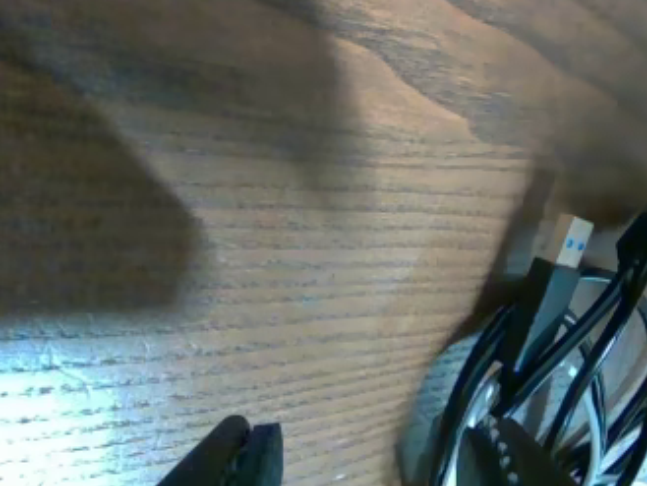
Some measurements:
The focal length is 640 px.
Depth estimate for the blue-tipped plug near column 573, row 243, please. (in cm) The blue-tipped plug near column 573, row 243 sits about 15.6 centimetres away.
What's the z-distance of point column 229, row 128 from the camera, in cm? Close to 10.3 centimetres.
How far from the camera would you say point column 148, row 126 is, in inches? 3.8 inches from the camera.
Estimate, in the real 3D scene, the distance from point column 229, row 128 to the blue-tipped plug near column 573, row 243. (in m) My estimate is 0.096 metres.
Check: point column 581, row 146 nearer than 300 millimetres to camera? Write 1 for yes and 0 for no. 1
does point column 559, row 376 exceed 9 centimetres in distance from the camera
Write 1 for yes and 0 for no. 1
